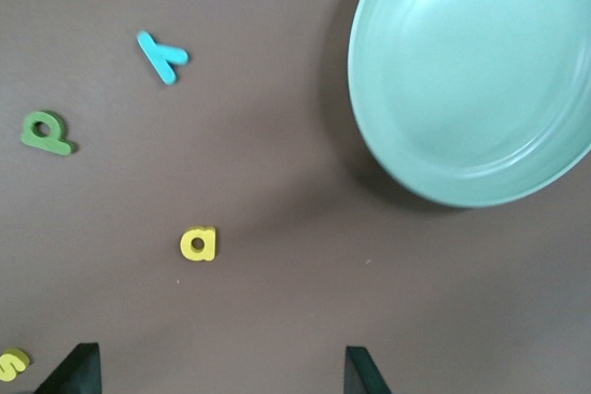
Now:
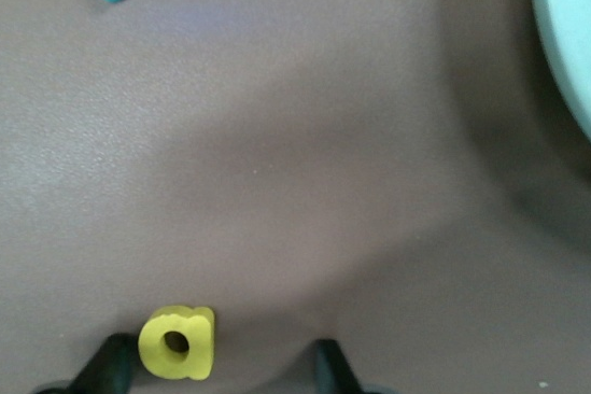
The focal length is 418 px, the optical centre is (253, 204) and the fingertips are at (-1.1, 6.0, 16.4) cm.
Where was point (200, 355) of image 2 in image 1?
[209, 248]
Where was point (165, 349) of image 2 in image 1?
[193, 246]
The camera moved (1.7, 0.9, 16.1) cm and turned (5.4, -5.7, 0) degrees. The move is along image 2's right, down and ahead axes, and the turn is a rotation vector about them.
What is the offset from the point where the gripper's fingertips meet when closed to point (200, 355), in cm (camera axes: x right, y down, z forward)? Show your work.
Same point in image 1: (209, 248)
Lens distortion: small
Without the rotation = (209, 248) rotated by (-5.4, 5.7, 0) degrees = (250, 288)
Shift in y = 288 - 355 = -67 px
Pixels from centre = 288 - 204 = 84 px
Depth = (focal length · move down - pixels from centre · move ahead) / shift = (418 · 0.9 - 84 · 16.1) / (-67) = (376.2 - 1352.4) / (-67) = -976.2 / (-67) = 14.6 cm
Right of the camera = (x - centre x) · depth / focal length = (200 - 253) · 14.6 / 418 = -1.9 cm
Down from the camera = (y - centre y) · depth / focal length = (355 - 204) · 14.6 / 418 = 5.3 cm
From the fingertips = (right, down, depth) - fingertips = (-1.9, 5.3, 14.6) - (-1.1, 6.0, 16.4) = (-0.8, -0.7, -1.8) cm
Between the fingers? yes
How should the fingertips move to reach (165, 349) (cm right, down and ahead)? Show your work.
Same point in image 1: (193, 246)
Lens distortion: small
Without the rotation = (193, 246) rotated by (-5.4, 5.7, 0) degrees = (234, 286)
Shift in x = 234 - 165 = 69 px
Pixels from centre = 234 - 253 = -19 px
Depth = (focal length · move right - pixels from centre · move ahead) / shift = (418 · 1.7 - (-19) · 16.1) / 69 = (710.6 - (-305.9)) / 69 = 1016.5 / 69 = 14.7 cm
Right of the camera = (x - centre x) · depth / focal length = (165 - 253) · 14.7 / 418 = -3.1 cm
Down from the camera = (y - centre y) · depth / focal length = (349 - 204) · 14.7 / 418 = 5.1 cm
From the fingertips = (right, down, depth) - fingertips = (-3.1, 5.1, 14.7) - (-1.1, 6.0, 16.4) = (-2.0, -0.9, -1.7) cm
Between the fingers? maybe
